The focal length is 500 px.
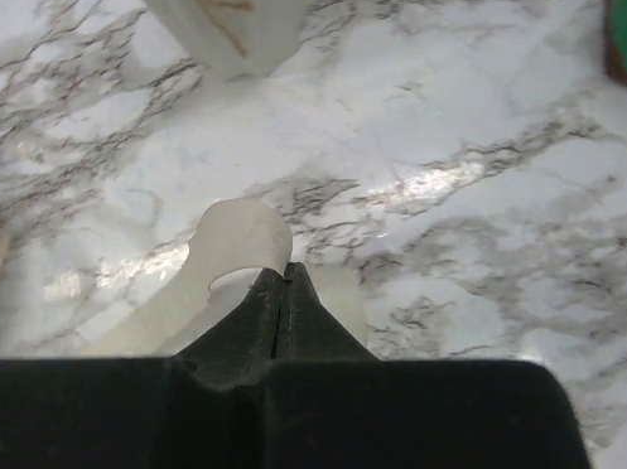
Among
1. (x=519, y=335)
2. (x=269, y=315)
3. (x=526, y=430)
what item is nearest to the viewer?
(x=526, y=430)

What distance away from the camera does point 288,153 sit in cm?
30.3

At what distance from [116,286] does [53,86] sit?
0.465 feet

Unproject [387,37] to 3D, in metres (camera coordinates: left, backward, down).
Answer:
(-0.046, -0.301, -0.122)

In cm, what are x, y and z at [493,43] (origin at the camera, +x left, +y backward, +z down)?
(-10.9, -29.4, -11.5)

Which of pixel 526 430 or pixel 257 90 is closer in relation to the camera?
pixel 526 430

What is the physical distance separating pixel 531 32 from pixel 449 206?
0.383ft

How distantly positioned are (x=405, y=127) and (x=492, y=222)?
7.5 centimetres

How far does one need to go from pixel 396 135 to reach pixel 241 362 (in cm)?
24.1

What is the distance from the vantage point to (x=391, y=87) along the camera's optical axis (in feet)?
0.98

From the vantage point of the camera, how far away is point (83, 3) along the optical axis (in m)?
0.32

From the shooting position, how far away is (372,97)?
0.30m

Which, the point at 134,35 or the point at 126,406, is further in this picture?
the point at 134,35

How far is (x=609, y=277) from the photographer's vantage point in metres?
0.28

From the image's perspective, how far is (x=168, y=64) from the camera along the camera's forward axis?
0.32 m

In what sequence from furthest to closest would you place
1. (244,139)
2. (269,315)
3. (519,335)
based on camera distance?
(244,139)
(519,335)
(269,315)

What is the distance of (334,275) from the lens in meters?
0.30

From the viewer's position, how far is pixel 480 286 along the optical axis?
0.29 metres

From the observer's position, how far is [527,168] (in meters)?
0.29

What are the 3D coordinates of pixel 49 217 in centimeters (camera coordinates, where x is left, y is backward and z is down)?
(17.1, -31.7, -1.1)

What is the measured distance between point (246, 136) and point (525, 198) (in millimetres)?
171

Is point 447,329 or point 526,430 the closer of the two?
point 526,430

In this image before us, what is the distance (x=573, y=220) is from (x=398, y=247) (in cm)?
10.0
